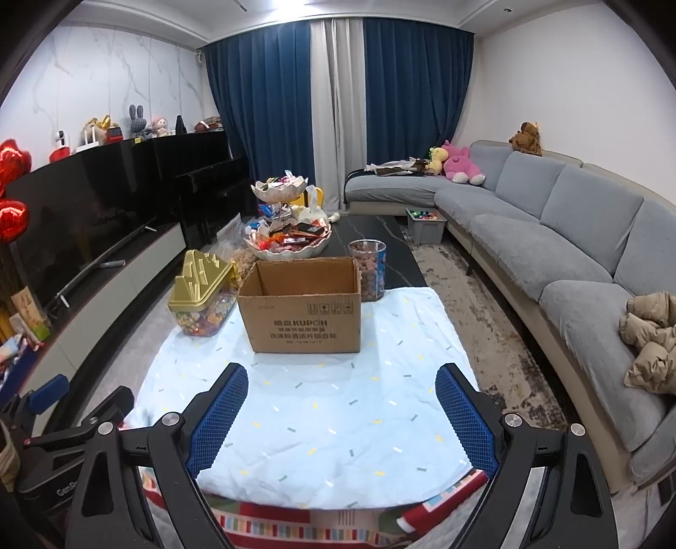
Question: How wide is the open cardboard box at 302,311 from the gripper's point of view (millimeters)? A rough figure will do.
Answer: 228 millimetres

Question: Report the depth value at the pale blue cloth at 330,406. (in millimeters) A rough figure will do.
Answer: 427 millimetres

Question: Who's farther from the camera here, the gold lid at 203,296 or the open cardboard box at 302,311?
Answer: The gold lid

